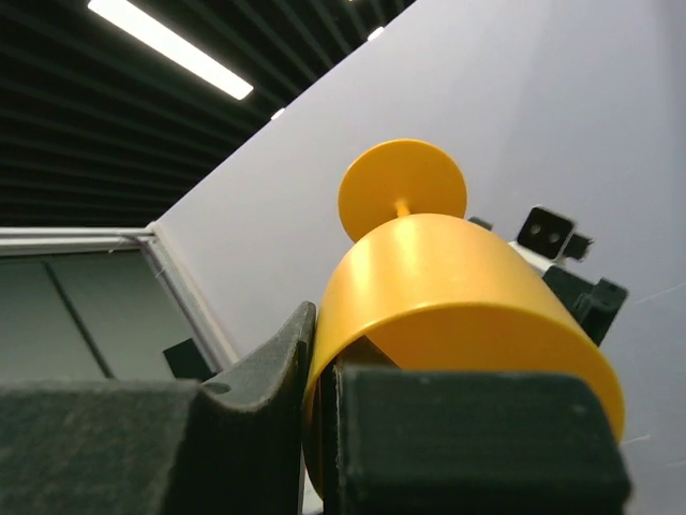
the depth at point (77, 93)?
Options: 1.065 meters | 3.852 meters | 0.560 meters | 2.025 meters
2.025 meters
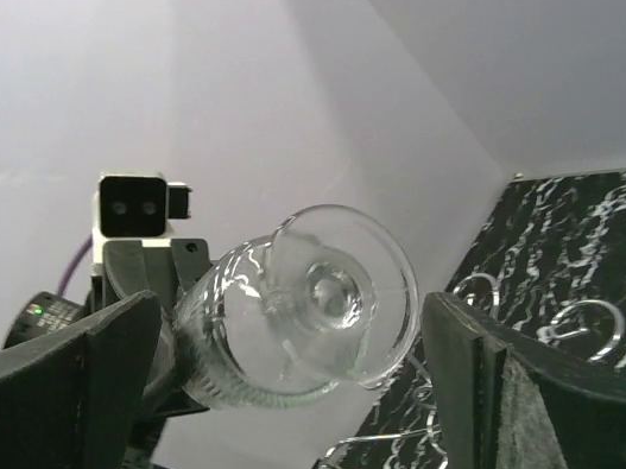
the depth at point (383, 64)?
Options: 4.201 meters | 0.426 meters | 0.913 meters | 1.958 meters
0.913 meters
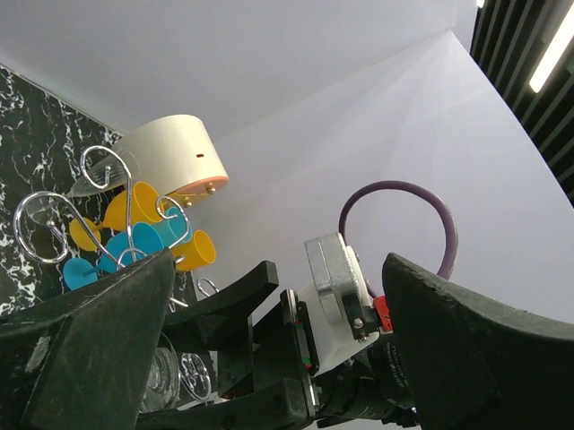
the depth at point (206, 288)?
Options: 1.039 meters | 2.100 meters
1.039 meters
